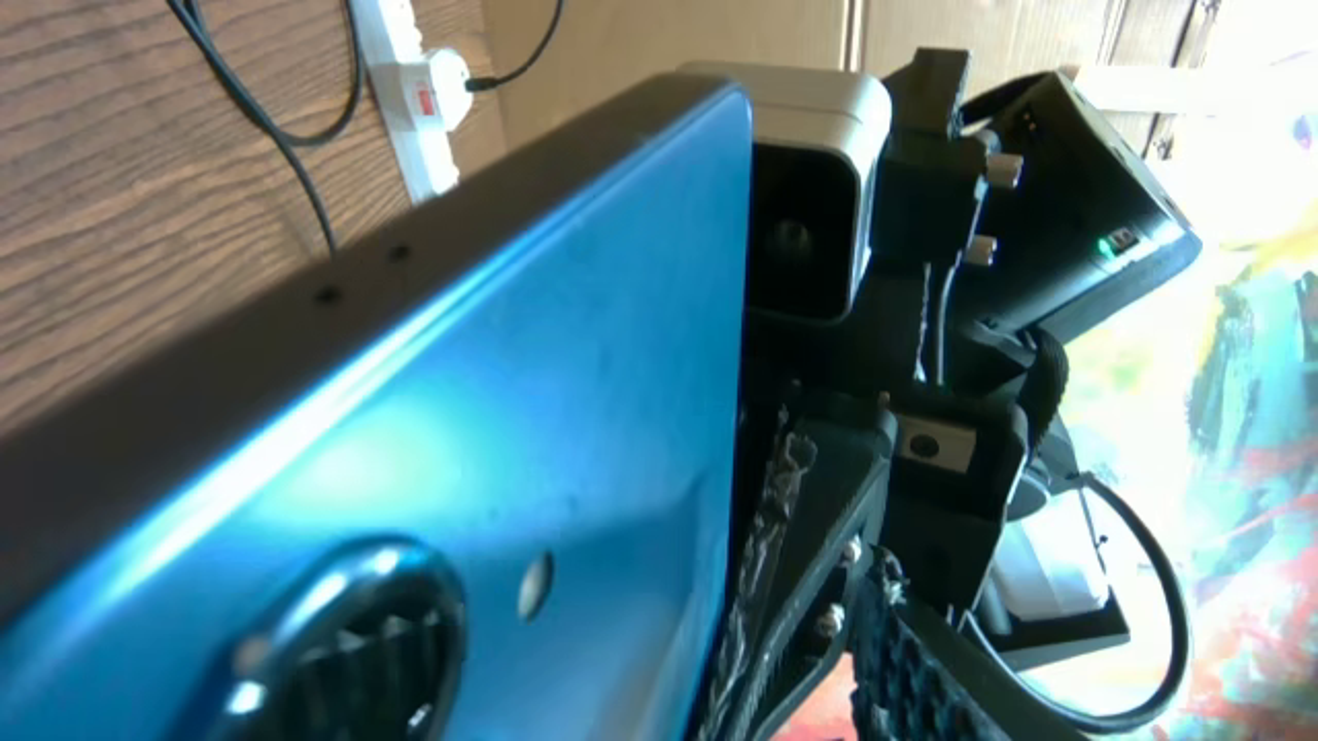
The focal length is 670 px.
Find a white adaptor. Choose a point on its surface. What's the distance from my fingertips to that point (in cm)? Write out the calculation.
Where the fingertips would meet: pixel (654, 608), depth ≈ 9.5 cm
White adaptor: pixel (419, 79), depth ≈ 47.0 cm
Ahead = object depth - fingertip depth = 47.0 - 9.5 = 37.5 cm
Right of the fingertips ≈ -17.0 cm
Down from the fingertips ≈ -24.0 cm
Distance = sqrt(ahead^2 + right^2 + down^2) = sqrt(37.5^2 + (-17.0)^2 + (-24.0)^2) = 47.7 cm
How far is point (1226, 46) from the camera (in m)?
0.799
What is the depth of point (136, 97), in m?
0.268
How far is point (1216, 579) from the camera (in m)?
1.337
